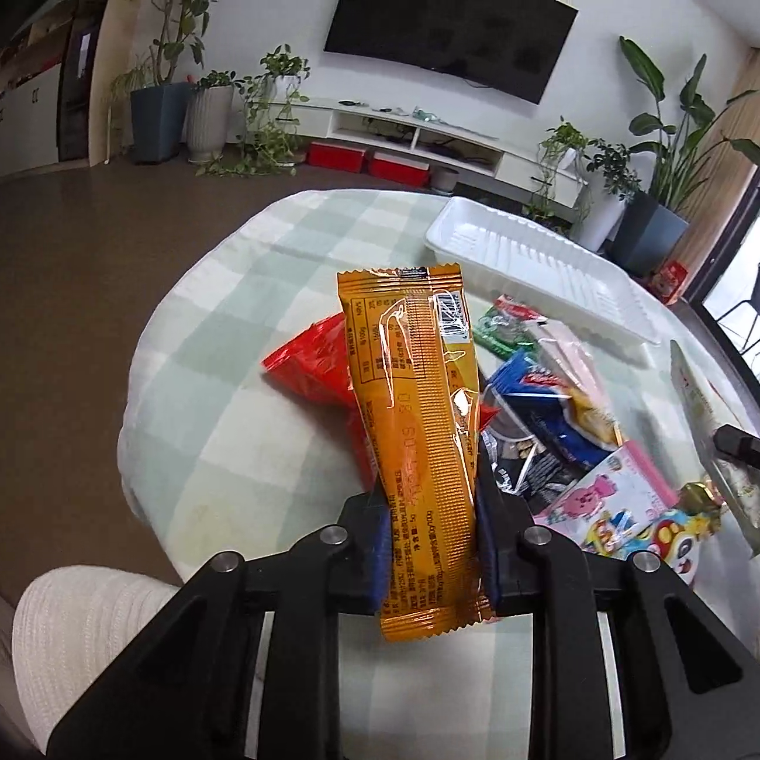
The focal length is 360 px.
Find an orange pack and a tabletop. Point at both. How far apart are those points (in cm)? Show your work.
Orange pack: pixel (414, 410), depth ~ 10.4 cm
Tabletop: pixel (224, 434), depth ~ 16.4 cm
Offset in the image plane ~ 10.5 cm
Depth offset = 16.4 - 10.4 = 6.0 cm
Straight-line distance = sqrt(offset in the image plane**2 + depth offset**2) = sqrt(10.5**2 + 6.0**2) = 12.1 cm
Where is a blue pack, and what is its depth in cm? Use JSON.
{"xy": [540, 410], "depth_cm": 21.8}
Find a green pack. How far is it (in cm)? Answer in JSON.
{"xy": [505, 328], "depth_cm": 29.5}
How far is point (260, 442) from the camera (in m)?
0.17
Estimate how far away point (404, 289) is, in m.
0.12
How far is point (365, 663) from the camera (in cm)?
11.5
